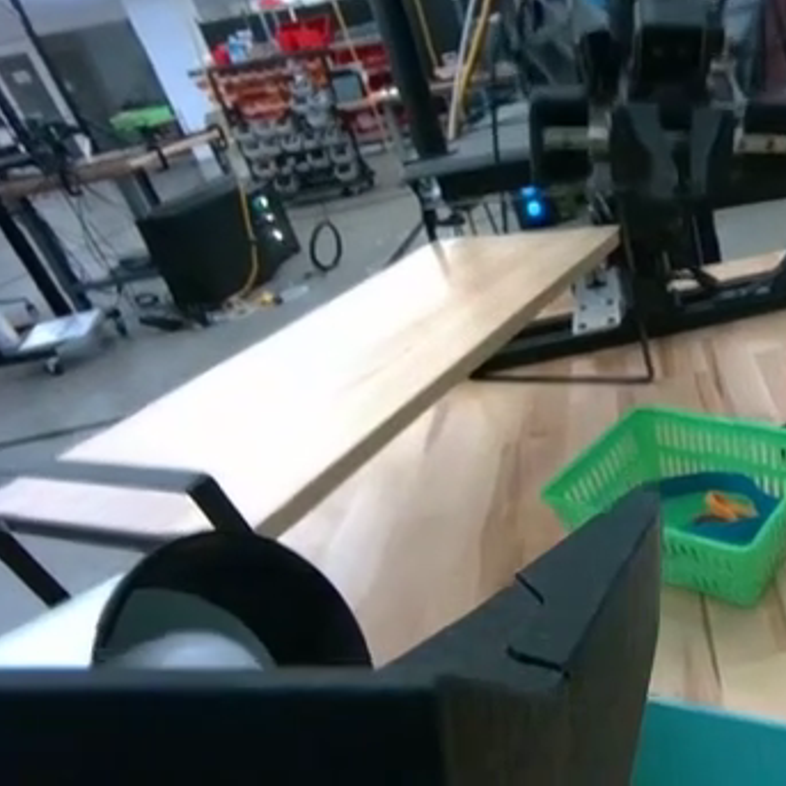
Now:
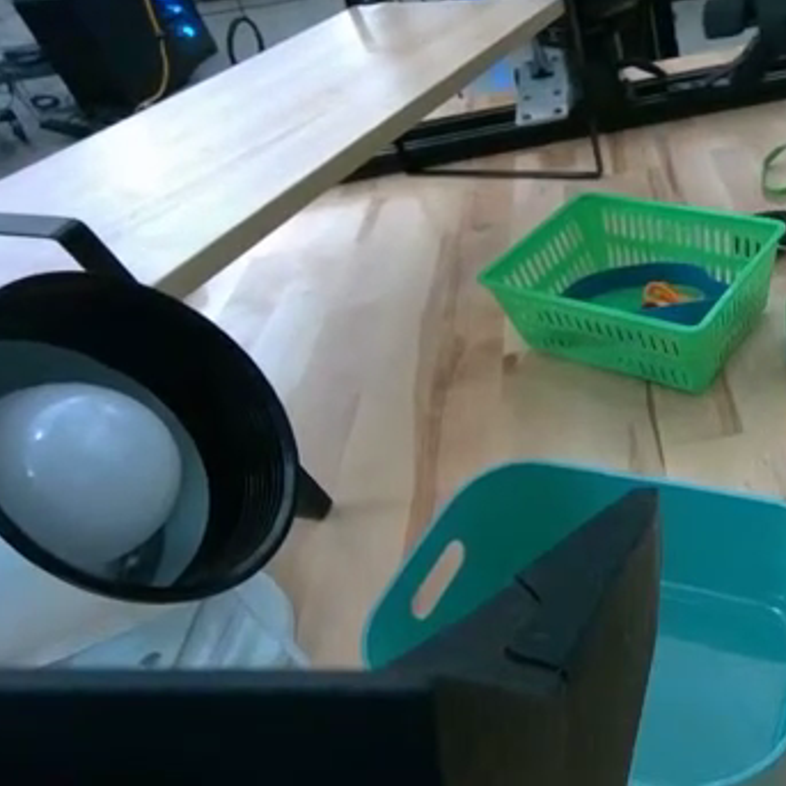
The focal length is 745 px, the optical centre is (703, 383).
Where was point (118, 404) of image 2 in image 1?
[228, 650]
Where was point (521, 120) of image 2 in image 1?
[577, 329]
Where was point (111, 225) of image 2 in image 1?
[224, 459]
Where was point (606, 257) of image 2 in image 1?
[658, 466]
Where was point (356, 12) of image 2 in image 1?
[438, 247]
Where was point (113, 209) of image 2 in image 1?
[228, 443]
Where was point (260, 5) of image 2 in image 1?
[341, 210]
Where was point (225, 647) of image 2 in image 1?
out of view
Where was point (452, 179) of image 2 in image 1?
[512, 385]
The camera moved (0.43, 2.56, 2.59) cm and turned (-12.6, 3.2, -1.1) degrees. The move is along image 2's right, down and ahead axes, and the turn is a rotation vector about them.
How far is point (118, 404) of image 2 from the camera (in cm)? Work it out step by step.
Same point in image 1: (228, 650)
Lens distortion: too large to triangulate
Depth: about 23.2 cm
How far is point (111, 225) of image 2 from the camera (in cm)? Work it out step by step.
Same point in image 1: (224, 459)
Lens distortion: too large to triangulate
Depth: about 33.1 cm
